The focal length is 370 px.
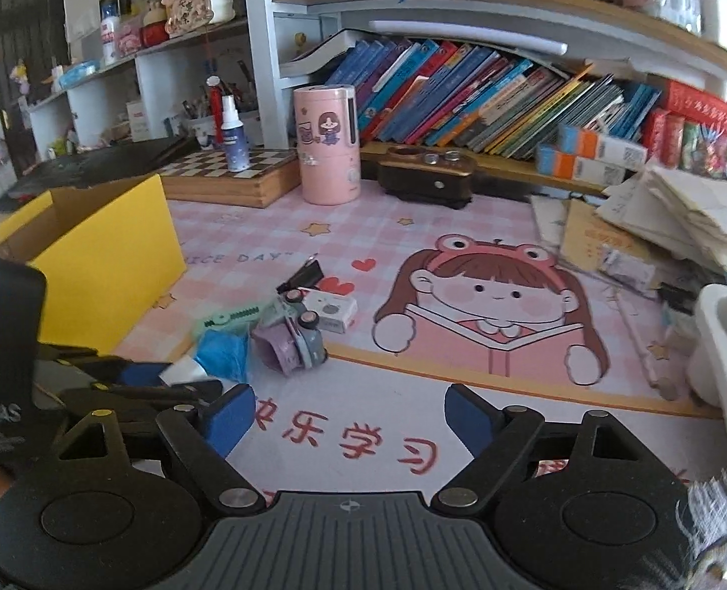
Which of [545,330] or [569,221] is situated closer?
[545,330]

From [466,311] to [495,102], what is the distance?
400mm

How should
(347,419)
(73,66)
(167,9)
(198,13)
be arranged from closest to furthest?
1. (347,419)
2. (198,13)
3. (167,9)
4. (73,66)

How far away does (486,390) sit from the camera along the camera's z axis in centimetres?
25.1

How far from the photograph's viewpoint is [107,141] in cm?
89.8

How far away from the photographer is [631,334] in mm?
282

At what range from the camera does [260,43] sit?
0.496m

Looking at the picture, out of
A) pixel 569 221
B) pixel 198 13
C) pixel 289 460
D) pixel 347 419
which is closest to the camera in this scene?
pixel 289 460

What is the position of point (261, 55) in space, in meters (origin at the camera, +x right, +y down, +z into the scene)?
(-0.163, -0.397, 0.509)

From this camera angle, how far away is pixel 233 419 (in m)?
0.111

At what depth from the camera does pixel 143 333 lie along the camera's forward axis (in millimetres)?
305

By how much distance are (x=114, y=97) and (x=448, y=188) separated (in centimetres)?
117.0

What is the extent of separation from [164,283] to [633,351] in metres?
0.461

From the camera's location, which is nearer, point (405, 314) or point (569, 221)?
point (405, 314)

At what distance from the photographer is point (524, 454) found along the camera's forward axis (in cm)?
7.1

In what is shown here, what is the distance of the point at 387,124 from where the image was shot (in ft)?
1.974

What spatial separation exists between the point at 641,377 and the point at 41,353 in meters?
0.435

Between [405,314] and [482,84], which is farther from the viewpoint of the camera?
[482,84]

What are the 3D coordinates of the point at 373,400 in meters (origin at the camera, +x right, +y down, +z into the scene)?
(0.007, 0.072, 0.249)

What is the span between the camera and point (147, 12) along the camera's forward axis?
570 mm

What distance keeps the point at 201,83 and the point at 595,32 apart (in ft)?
3.142

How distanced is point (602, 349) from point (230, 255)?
39.5cm

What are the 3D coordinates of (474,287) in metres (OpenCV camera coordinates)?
(0.106, -0.007, 0.347)
